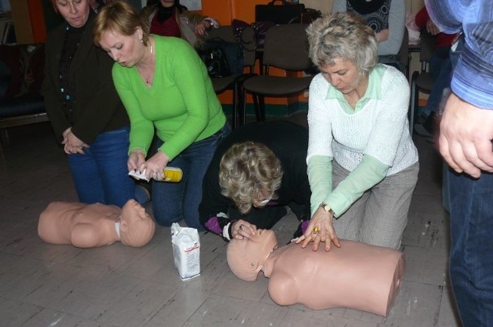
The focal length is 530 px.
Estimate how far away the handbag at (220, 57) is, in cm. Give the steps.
Endpoints: (197, 52), (243, 52)
Actual span: about 34.3 cm
Span in pixels = 243 - 197 = 46 px
Distance from the camera = focal length * actual span / span in pixels = 530 * 34.3 / 46 = 395.2 cm
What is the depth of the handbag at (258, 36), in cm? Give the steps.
Endpoints: (231, 21), (275, 24)
Actual span: about 33.6 cm
Span in pixels = sqrt((275 - 231)^2 + (24 - 21)^2) = 44 px
Distance from the camera = focal length * actual span / span in pixels = 530 * 33.6 / 44 = 404.7 cm
